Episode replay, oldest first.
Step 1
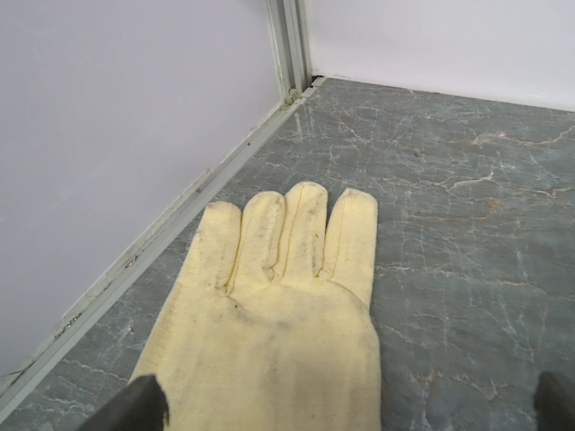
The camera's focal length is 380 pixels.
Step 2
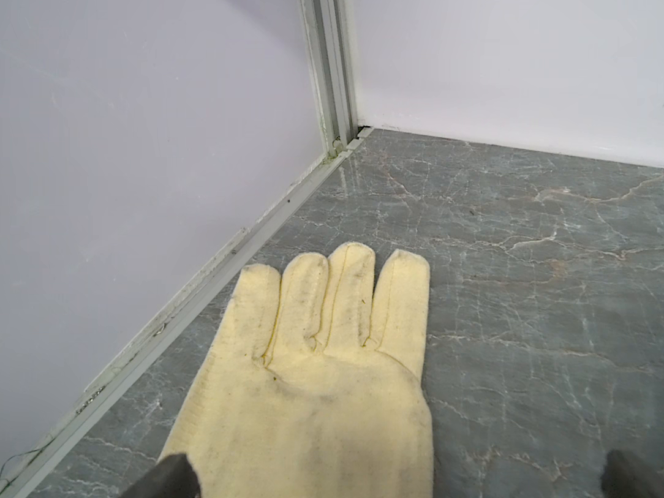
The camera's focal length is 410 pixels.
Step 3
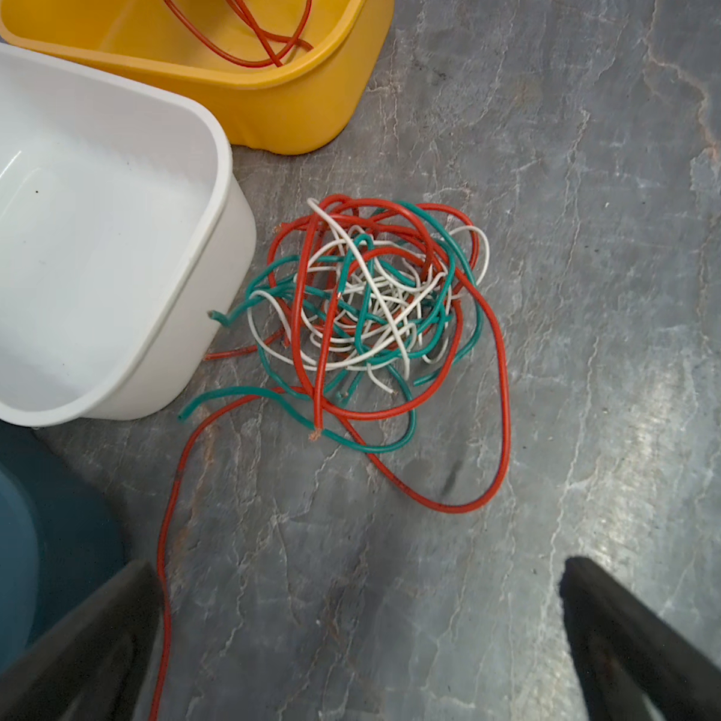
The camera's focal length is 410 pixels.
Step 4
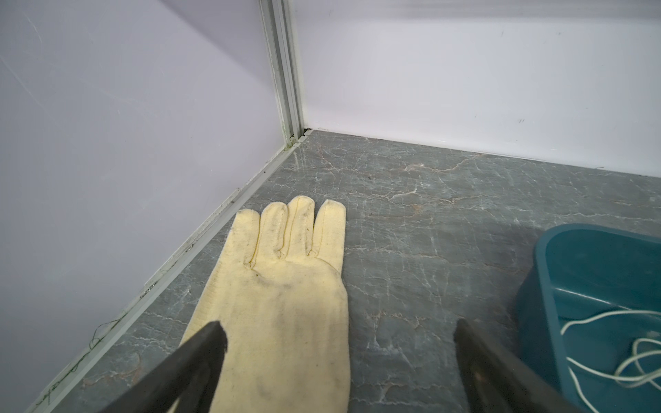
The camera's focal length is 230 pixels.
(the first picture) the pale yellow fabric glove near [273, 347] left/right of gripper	left
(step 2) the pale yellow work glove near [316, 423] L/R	left
